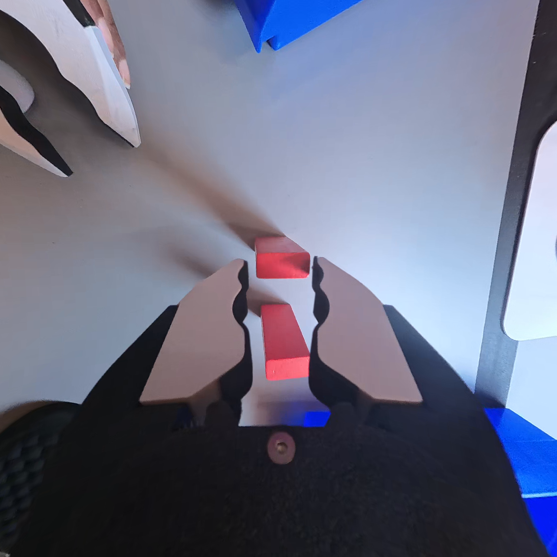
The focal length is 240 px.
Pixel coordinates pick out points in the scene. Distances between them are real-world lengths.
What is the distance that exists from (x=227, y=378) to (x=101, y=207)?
201 millimetres

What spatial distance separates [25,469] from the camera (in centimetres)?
23.3

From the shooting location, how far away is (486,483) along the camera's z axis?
0.048 m

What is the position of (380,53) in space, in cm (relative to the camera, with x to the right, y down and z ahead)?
(8.0, -17.6, 18.8)

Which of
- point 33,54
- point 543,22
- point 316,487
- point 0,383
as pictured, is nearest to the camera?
point 316,487

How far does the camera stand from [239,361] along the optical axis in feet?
0.236

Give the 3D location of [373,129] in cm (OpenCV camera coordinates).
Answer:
(8.0, -12.5, 20.3)

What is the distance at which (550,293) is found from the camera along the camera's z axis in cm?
26.2

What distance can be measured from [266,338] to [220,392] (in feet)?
0.350

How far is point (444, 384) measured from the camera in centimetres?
6.5

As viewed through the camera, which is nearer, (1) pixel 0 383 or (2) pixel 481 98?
(2) pixel 481 98

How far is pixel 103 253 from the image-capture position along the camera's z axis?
207mm

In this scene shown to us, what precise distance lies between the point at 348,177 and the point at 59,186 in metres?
0.232

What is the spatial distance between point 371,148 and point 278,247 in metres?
0.134

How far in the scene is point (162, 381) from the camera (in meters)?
0.067

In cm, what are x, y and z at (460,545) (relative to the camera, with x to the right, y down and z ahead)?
(2.9, 4.2, 3.8)

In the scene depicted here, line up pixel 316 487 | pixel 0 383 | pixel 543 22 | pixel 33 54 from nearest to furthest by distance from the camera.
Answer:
pixel 316 487, pixel 33 54, pixel 543 22, pixel 0 383

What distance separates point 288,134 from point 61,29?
138mm

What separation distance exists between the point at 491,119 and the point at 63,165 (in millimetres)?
337

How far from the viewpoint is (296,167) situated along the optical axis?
205 millimetres

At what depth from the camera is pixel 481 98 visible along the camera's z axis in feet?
0.671

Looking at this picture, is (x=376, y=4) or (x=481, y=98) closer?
(x=376, y=4)

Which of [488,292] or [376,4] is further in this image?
[488,292]
